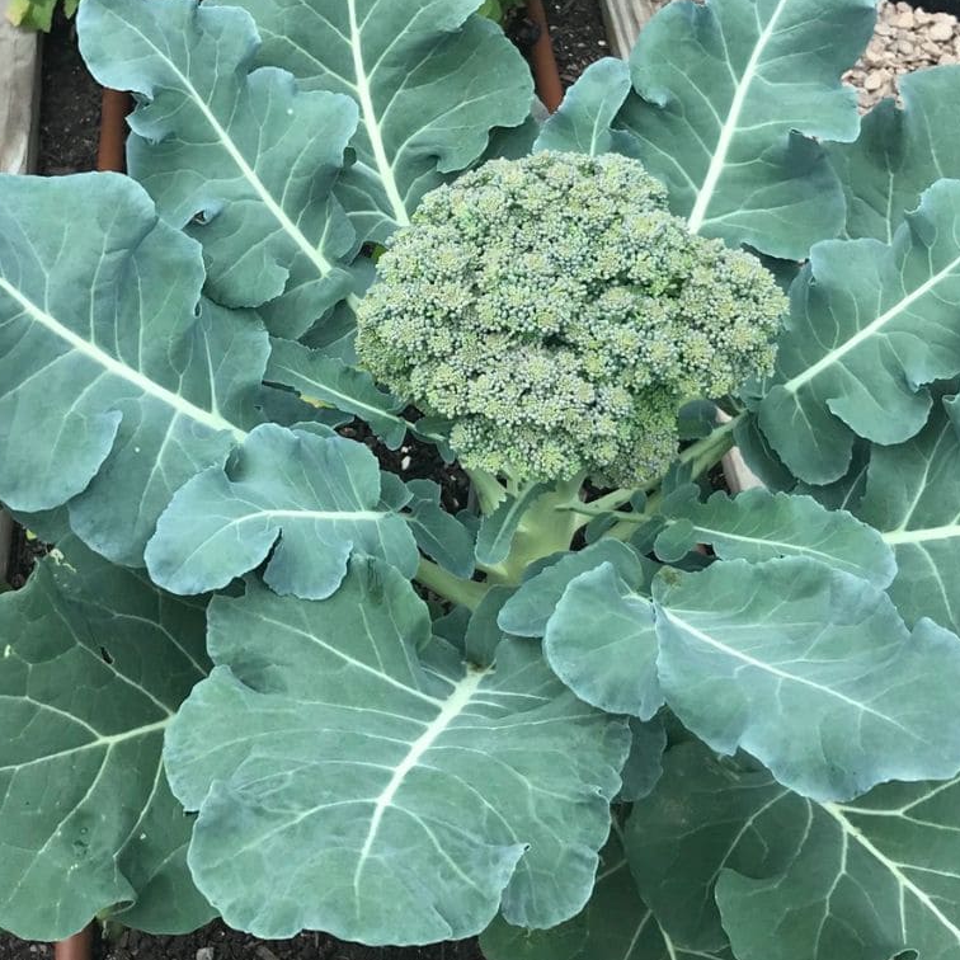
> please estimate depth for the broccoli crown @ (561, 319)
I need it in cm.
Depth: 74.7 centimeters.
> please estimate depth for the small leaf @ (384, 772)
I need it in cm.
Depth: 66.2 centimeters.
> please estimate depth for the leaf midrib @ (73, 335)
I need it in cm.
Depth: 75.7 centimeters.
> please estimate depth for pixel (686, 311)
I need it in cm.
Depth: 75.1 centimeters.
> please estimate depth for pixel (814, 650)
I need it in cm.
Depth: 67.4 centimeters.
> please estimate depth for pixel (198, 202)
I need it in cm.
Depth: 81.2 centimeters.
